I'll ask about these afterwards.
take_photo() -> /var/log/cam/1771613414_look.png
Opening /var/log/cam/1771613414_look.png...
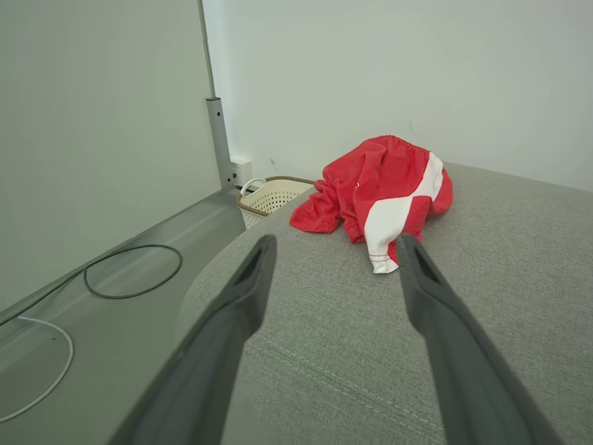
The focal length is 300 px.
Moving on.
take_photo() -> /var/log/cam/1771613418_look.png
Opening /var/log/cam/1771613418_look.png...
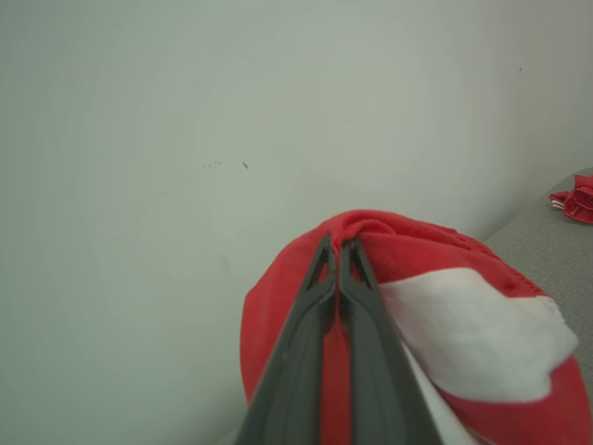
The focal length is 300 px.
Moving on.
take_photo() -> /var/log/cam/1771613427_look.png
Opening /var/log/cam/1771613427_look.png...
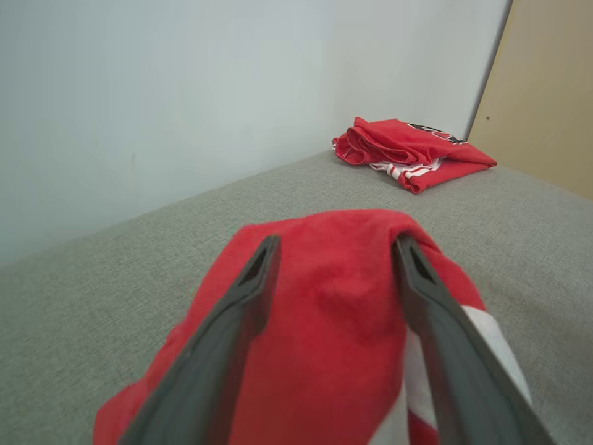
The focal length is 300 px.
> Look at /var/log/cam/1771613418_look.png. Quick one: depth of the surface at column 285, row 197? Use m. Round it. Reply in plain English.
About 0.41 meters from the camera.
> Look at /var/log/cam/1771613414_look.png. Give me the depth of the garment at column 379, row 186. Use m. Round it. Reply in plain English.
Somewhere near 0.36 meters.
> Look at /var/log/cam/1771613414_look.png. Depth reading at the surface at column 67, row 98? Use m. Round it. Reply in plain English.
Approximately 0.64 meters.
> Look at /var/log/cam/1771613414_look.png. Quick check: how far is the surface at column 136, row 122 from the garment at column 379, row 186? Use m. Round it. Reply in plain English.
I get 0.66 meters.
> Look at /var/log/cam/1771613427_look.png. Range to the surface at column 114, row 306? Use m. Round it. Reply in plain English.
About 0.22 meters from the camera.
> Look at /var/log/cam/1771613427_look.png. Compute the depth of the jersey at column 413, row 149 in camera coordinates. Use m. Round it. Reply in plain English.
0.41 meters or so.
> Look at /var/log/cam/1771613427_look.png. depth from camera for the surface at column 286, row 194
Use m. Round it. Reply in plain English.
I'd estimate 0.39 meters.
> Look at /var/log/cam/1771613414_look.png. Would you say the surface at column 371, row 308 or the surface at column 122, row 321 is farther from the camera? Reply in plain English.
The surface at column 122, row 321 lies farther out.
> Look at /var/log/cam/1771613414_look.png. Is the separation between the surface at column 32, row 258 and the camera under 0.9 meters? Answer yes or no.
Yes
